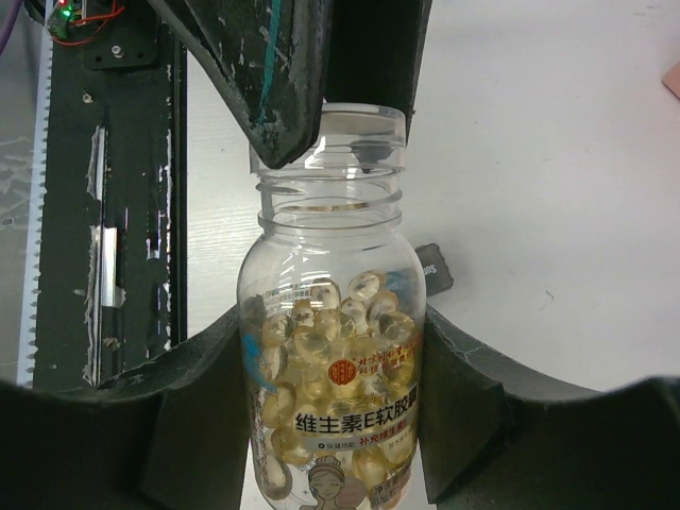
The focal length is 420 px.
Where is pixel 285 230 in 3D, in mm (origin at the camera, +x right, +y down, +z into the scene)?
(-12, -6, 90)

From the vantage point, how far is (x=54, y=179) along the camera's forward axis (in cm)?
37.1

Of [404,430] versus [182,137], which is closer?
[404,430]

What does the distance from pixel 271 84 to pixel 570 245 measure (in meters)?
0.347

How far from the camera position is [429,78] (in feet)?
1.280

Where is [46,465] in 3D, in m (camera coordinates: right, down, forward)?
(-0.031, 0.022, 0.043)

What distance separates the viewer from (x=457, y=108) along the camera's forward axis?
0.383 metres

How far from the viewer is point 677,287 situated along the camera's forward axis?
34.6cm

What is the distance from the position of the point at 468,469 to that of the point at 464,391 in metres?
0.014

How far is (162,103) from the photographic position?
387mm

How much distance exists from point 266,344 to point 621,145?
40.7 cm

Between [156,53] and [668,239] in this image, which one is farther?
[156,53]

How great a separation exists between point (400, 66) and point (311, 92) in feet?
0.130

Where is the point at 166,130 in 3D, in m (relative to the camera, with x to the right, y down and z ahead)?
(-0.161, -0.117, 0.382)

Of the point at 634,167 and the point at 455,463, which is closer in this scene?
the point at 455,463

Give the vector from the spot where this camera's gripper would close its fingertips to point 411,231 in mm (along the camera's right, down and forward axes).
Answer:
(64, -39, 210)

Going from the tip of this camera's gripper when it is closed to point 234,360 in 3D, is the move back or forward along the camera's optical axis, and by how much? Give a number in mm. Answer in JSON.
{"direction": "back", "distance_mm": 47}

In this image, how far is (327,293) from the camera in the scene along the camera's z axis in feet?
0.289

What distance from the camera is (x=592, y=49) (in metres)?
0.394

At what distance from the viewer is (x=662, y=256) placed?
351 millimetres

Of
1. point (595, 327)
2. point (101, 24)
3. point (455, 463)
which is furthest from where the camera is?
point (101, 24)

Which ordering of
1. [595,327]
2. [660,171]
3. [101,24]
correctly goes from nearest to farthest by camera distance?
[595,327] < [660,171] < [101,24]

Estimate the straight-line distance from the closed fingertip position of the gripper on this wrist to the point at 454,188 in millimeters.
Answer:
252

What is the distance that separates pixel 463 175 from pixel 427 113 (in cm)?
6.9

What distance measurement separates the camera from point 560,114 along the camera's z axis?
38.0cm

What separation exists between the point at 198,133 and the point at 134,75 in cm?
8.8

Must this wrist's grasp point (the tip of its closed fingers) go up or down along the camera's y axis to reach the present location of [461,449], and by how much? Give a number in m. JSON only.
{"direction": "down", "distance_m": 0.022}
